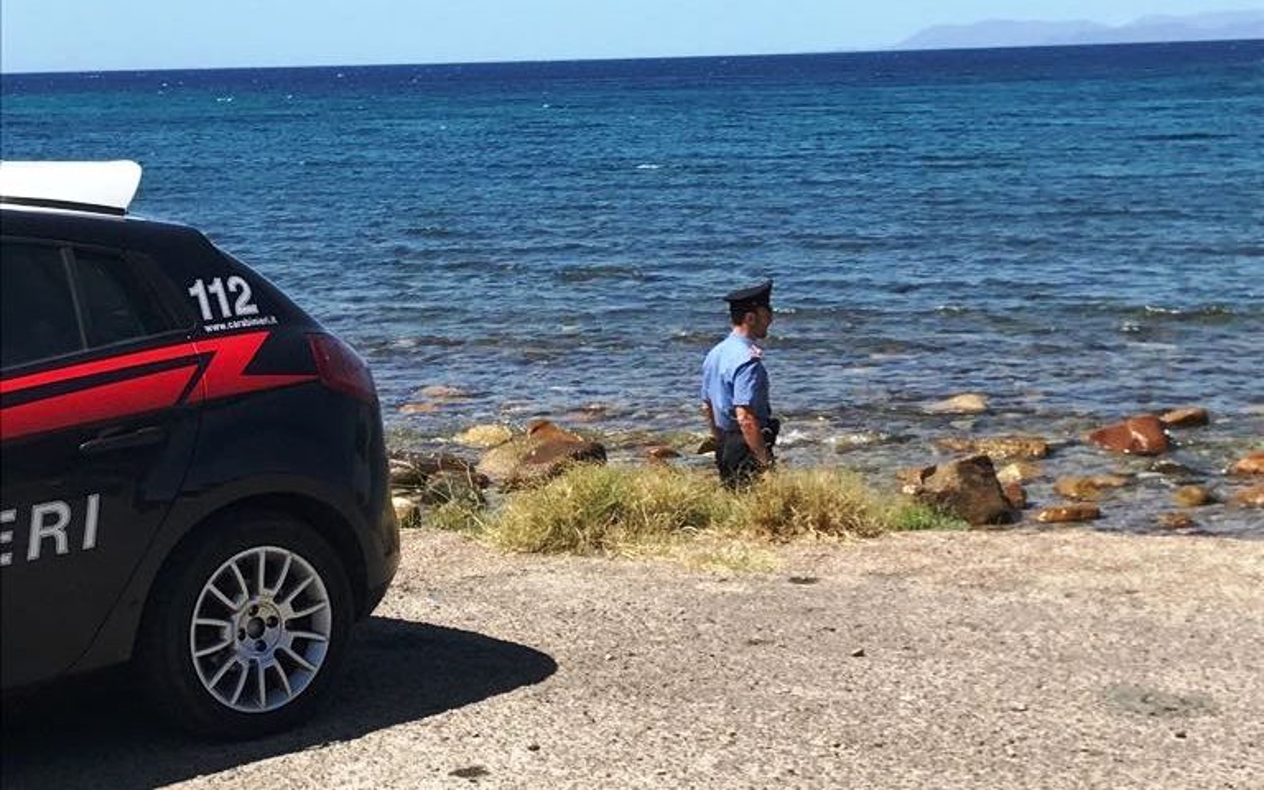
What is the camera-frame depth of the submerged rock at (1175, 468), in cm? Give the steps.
Opposite edges: (1147, 466), (1204, 473)
Real size parallel to the image plane ~ 42.8 cm
Apparent size = sqrt((1204 - 1147)**2 + (473 - 466)**2) = 57 px
Focal length ~ 1890 px
Depth = focal length * real size / apparent size = 1890 * 42.8 / 57 = 1419.2 cm
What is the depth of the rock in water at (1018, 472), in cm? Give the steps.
Opposite edges: (997, 473), (1044, 472)
Real size parallel to the image plane ~ 35.1 cm
Apparent size = sqrt((1044 - 997)**2 + (473 - 472)**2) = 47 px
Depth = focal length * real size / apparent size = 1890 * 35.1 / 47 = 1411.5 cm
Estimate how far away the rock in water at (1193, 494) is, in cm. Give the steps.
Opposite edges: (1173, 497), (1217, 497)
Real size parallel to the image plane ~ 30.3 cm
Apparent size = 1217 - 1173 = 44 px
Depth = focal length * real size / apparent size = 1890 * 30.3 / 44 = 1301.5 cm
